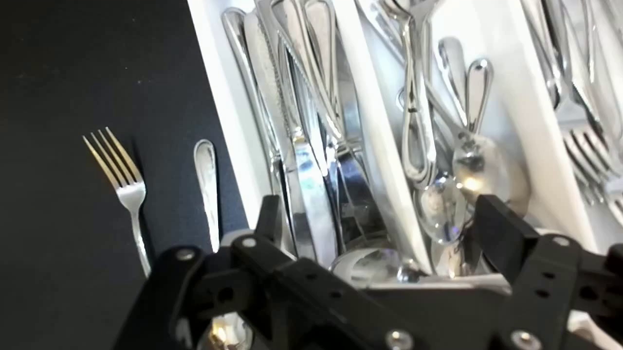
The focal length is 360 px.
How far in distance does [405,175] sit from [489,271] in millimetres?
81

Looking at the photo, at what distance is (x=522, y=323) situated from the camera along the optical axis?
0.238 feet

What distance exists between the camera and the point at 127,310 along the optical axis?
0.29 metres

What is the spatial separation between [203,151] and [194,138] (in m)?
0.01

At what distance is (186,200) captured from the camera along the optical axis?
0.28m

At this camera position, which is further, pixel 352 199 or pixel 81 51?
pixel 81 51

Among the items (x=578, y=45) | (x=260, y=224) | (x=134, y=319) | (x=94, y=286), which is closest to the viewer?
(x=134, y=319)

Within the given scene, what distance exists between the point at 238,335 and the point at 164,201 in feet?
0.39

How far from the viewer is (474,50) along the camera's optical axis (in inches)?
9.72

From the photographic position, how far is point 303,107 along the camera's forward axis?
0.26 metres

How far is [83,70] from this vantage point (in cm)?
29.4

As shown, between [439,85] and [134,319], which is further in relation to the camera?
[439,85]

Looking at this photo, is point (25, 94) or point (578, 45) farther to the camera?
point (25, 94)

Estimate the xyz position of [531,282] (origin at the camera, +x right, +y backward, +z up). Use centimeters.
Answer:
(5.4, -8.9, -2.7)

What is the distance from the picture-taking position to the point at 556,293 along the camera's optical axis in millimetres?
85

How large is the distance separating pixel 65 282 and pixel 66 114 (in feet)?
0.45

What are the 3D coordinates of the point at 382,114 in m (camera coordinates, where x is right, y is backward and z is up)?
(0.043, -0.221, 0.038)

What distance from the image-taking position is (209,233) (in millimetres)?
278

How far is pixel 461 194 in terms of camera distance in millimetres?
237

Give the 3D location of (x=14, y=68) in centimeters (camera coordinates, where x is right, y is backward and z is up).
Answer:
(-25.2, -30.2, 9.1)

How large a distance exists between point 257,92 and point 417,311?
20.7 centimetres

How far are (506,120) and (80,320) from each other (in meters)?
0.36

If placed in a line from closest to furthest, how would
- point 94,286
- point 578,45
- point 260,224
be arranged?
point 260,224, point 578,45, point 94,286
